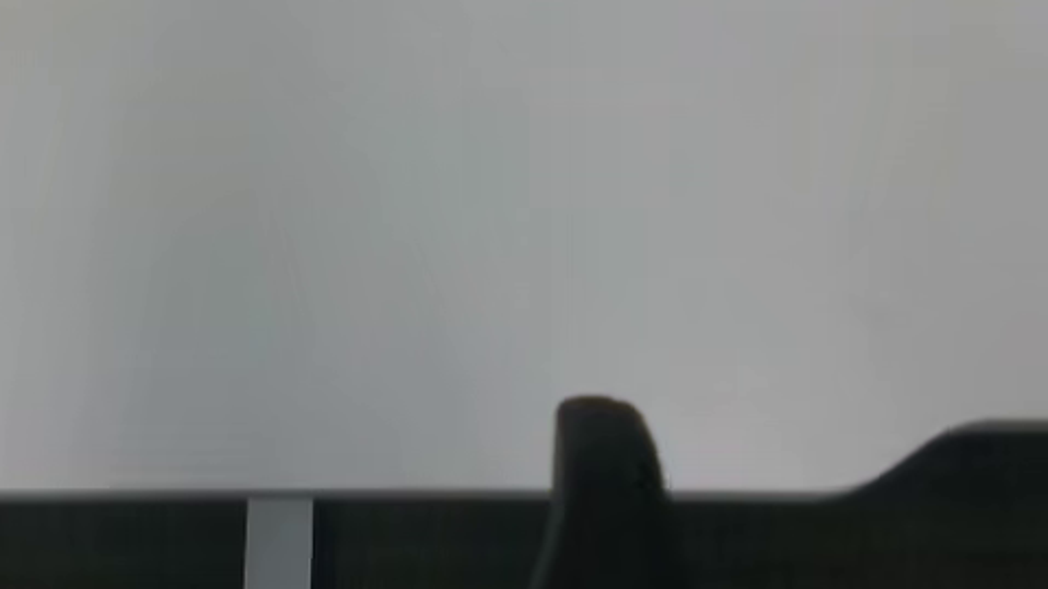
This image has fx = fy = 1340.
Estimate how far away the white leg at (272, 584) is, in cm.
125.5
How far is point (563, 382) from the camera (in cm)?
49.3
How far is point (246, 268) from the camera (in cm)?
51.2
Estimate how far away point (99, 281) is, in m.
0.511
